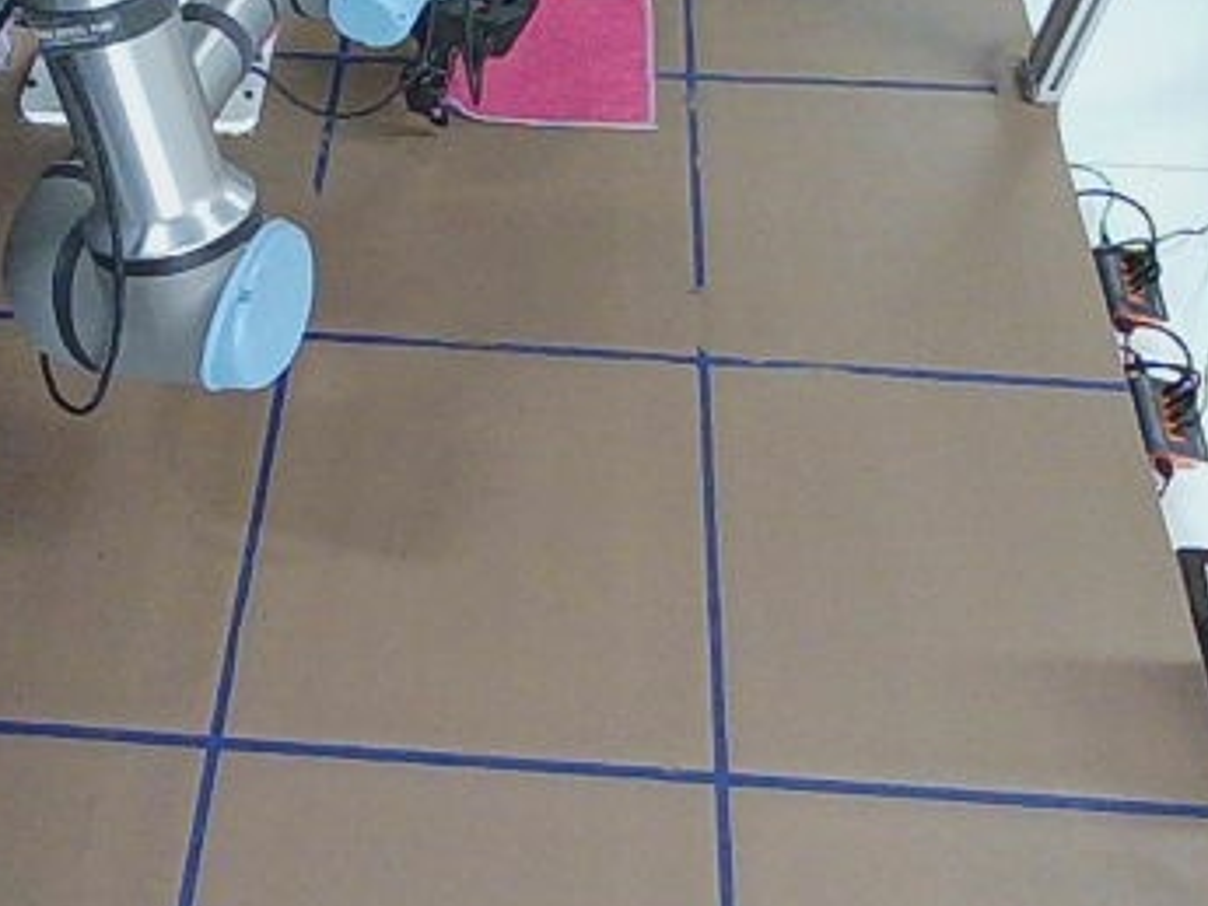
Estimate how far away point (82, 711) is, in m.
1.038
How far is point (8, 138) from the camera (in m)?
1.401
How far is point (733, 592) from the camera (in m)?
1.097
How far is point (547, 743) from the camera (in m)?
1.023
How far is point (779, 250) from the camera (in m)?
1.320
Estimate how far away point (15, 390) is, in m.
1.220
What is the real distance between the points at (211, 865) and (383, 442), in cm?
39.2
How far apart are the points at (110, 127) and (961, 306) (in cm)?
87.2
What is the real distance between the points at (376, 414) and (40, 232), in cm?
39.3
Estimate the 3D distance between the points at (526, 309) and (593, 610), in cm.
32.6
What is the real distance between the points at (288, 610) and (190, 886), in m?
0.230
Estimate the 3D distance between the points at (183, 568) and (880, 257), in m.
0.752
